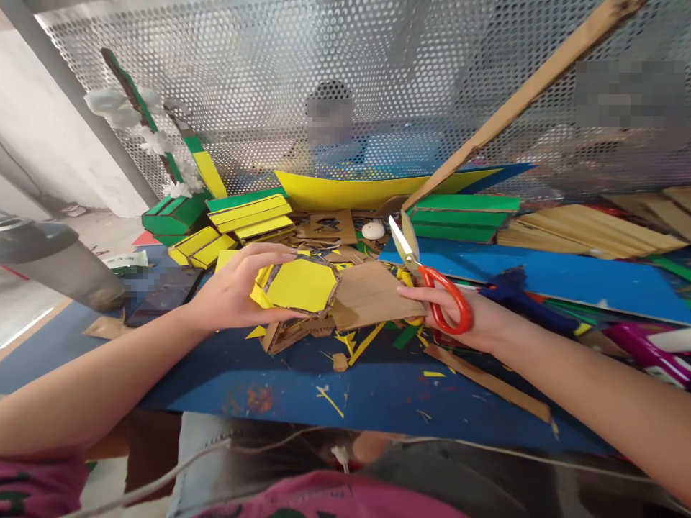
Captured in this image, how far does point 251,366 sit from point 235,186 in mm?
705

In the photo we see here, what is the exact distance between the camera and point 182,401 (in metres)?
0.230

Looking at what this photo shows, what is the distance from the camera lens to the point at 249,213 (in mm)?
453

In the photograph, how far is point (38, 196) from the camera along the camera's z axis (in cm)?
197.0

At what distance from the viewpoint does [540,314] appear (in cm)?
37.4

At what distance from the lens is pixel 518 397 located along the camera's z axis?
0.292 m

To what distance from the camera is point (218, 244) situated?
435mm

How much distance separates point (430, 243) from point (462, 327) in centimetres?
30.5

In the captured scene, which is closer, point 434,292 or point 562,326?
point 434,292

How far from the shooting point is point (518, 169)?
449 mm

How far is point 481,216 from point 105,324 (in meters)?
0.684

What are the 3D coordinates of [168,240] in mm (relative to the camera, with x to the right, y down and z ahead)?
(-394, -54, 431)

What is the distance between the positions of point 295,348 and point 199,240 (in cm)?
33.2

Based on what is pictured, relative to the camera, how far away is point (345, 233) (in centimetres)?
54.5

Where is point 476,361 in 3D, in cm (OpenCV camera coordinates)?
(15.3, 16.7, 32.0)

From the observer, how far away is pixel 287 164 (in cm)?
80.0

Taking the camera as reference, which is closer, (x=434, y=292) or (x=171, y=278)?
(x=434, y=292)

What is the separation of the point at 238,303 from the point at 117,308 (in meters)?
0.294

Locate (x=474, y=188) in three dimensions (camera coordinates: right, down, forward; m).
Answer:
(0.253, -0.194, 0.540)

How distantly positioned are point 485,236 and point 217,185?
0.588 metres
